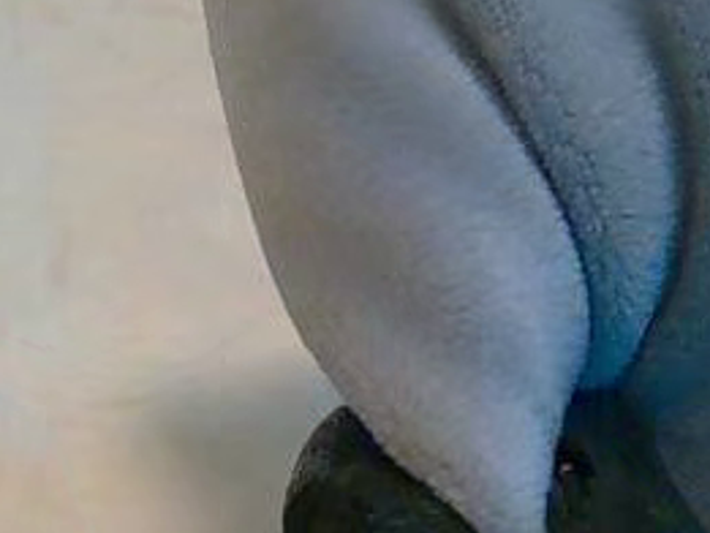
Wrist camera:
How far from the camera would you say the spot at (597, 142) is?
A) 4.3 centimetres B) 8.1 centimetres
B

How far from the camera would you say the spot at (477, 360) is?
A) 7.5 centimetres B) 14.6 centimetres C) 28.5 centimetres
A

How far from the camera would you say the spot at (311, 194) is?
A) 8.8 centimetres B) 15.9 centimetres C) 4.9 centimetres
A

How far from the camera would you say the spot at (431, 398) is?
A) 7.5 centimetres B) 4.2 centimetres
A

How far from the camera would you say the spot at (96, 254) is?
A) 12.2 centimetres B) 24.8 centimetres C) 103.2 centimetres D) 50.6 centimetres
D

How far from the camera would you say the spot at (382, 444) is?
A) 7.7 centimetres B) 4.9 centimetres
A

